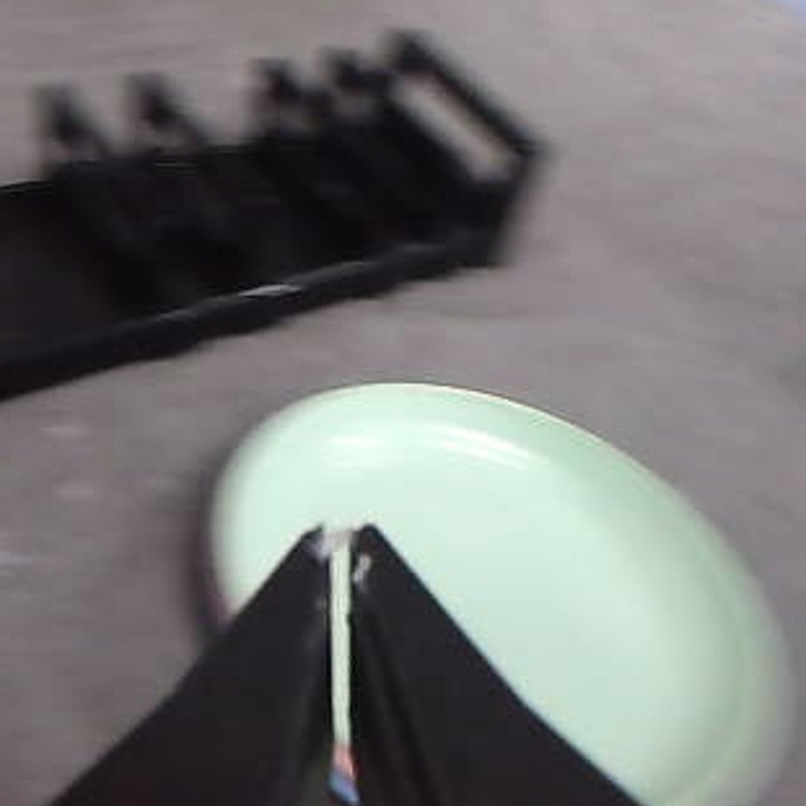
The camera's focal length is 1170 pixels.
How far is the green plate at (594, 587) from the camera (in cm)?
46.9
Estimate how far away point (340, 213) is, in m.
0.632
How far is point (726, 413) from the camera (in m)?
0.604
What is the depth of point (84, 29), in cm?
72.8
